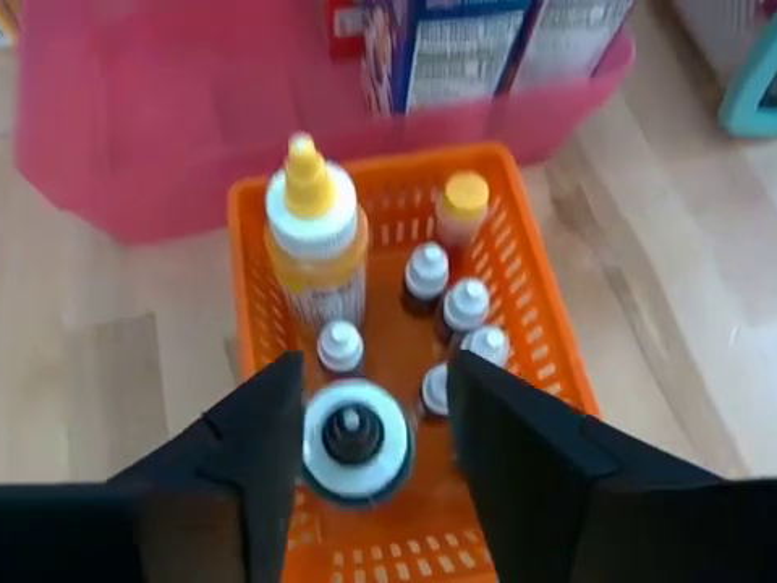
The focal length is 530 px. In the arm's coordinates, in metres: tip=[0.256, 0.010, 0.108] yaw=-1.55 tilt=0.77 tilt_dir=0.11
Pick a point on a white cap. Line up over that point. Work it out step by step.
White cap: pixel (353, 438)
Going straight down, the gripper lands at: (388, 424)
Gap right in the picture ≈ -0.010 m
Gap up in the picture ≈ -0.005 m
Picture right, in the arm's axes = (cos(yaw), sin(yaw)) = (cos(-1.55), sin(-1.55)) = (0.021, -1.000)
Picture up, in the arm's axes = (-sin(yaw), cos(yaw)) = (1.000, 0.021)
Move = gap right × picture right + gap up × picture up = -0.010 × (0.021, -1.000) + (-0.005) × (1.000, 0.021) = (-0.005, 0.010) m
Goal = tip + move = (0.256, 0.010) + (-0.005, 0.010) = (0.251, 0.020) m
Length of the move = √((-0.005)² + 0.010²) = 0.011 m
Lined up before the move (within 0.02 m)? 0.011 < 0.02, so yes
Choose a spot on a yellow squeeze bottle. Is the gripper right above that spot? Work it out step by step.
Yellow squeeze bottle: pixel (316, 227)
Going straight down, the gripper lands at: (388, 424)
Gap right in the picture ≈ -0.018 m
Gap up in the picture ≈ 0.049 m
Picture right, in the arm's axes = (cos(yaw), sin(yaw)) = (cos(-1.55), sin(-1.55)) = (0.021, -1.000)
Picture up, in the arm's axes = (-sin(yaw), cos(yaw)) = (1.000, 0.021)
Move = gap right × picture right + gap up × picture up = -0.018 × (0.021, -1.000) + 0.049 × (1.000, 0.021) = (0.049, 0.019) m
Goal = tip + move = (0.256, 0.010) + (0.049, 0.019) = (0.305, 0.029) m
Length of the move = √(0.049² + 0.019²) = 0.053 m
Lined up (within 0.02 m)? 0.053 ≥ 0.02, so no
